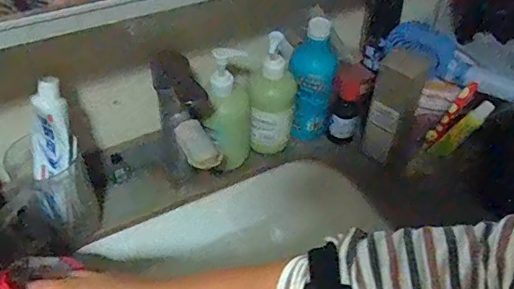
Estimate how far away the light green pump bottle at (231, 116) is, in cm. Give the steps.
Edges: (230, 48), (227, 170)
Actual size ≈ 16.2 cm
Size in pixels = sqrt((230 - 227)^2 + (170 - 48)^2) = 122 px
Focal length ≈ 460 px
Depth = focal length * actual size / size in pixels = 460 * 16.2 / 122 = 61.1 cm
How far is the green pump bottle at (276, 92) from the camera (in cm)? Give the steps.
Edges: (272, 31), (272, 154)
Actual size ≈ 16.9 cm
Size in pixels = 154 - 31 = 123 px
Depth = focal length * actual size / size in pixels = 460 * 16.9 / 123 = 63.2 cm
